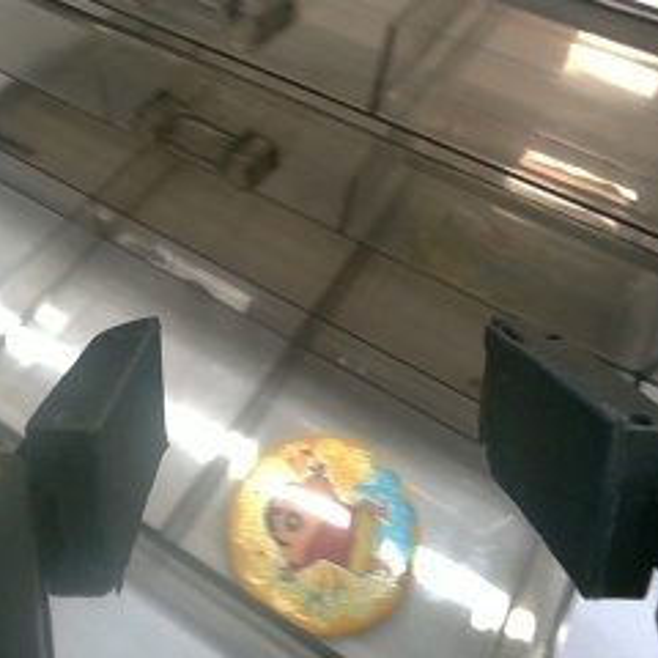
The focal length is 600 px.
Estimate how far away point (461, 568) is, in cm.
13.9
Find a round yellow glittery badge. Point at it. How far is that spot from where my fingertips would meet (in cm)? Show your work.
Where the fingertips would meet: at (317, 362), depth ≈ 11.2 cm
Round yellow glittery badge: at (322, 514), depth ≈ 14.0 cm
Ahead = object depth - fingertip depth = 14.0 - 11.2 = 2.8 cm
Right of the fingertips ≈ 0.3 cm
Down from the fingertips ≈ 3.7 cm
Total distance = √(ahead² + right² + down²) = √(2.8² + 0.3² + 3.7²) = 4.6 cm
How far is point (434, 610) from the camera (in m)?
0.134
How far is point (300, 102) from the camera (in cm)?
12.1
